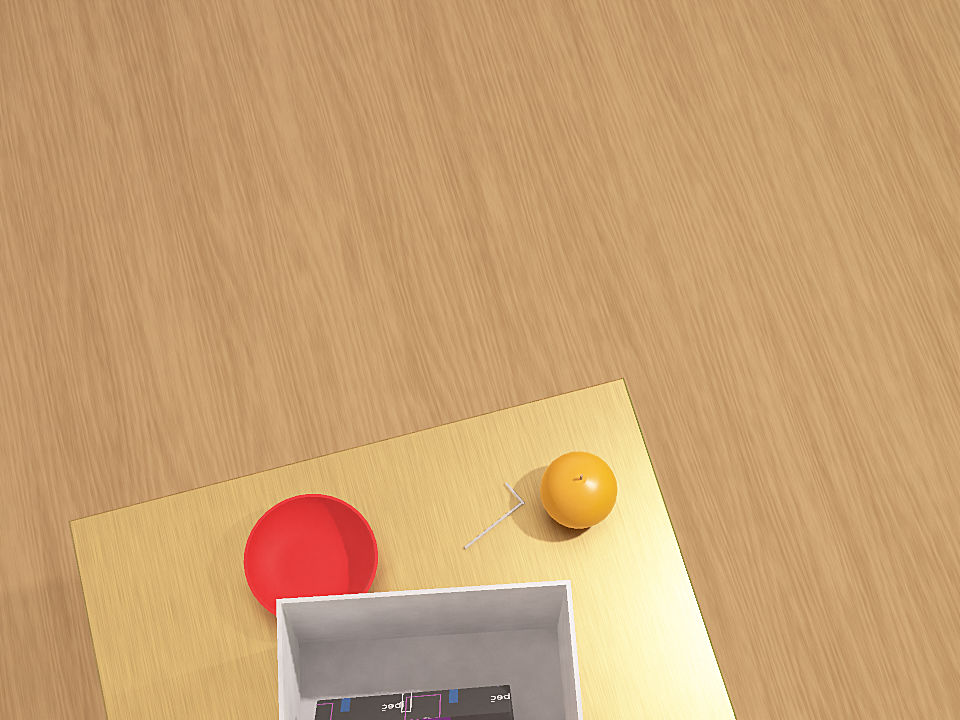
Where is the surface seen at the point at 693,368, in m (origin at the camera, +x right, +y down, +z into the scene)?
(0.349, 0.014, 2.733)

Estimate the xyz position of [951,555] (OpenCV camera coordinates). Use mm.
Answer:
(738, 306, 2617)

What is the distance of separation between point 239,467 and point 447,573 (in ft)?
3.508

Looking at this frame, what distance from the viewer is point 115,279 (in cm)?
278.8

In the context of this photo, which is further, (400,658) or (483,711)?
(400,658)

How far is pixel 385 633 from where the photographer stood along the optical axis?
1607 mm

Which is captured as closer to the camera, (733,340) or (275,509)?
(275,509)

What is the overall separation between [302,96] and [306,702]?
1541 mm

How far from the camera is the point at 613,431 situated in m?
1.713

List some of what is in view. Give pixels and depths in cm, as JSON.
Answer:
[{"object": "hex key", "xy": [500, 519], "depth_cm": 167.4}]

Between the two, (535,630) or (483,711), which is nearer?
(483,711)

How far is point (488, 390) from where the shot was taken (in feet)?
8.915

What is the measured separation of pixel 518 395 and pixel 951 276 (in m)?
0.757

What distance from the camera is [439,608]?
5.015 ft

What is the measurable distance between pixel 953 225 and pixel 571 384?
0.715 metres

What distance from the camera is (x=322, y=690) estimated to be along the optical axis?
1610mm

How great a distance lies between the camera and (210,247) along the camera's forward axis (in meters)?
2.811

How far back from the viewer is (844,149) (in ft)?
9.474
